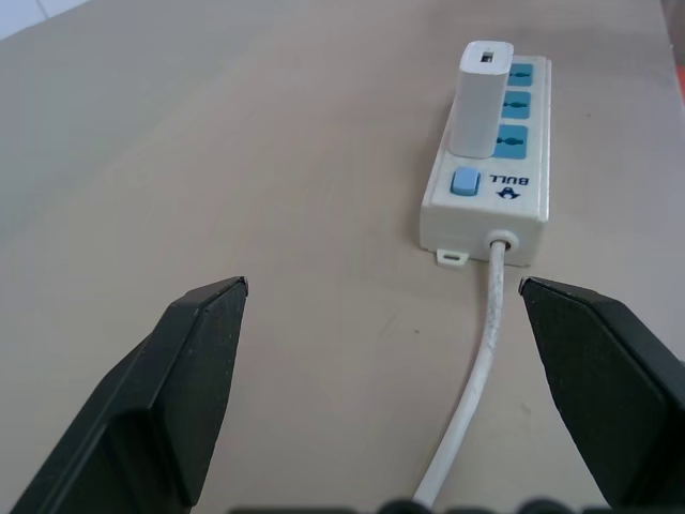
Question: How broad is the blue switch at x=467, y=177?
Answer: 1.2 cm

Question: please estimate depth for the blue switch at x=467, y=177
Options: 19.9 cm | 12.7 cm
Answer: 19.9 cm

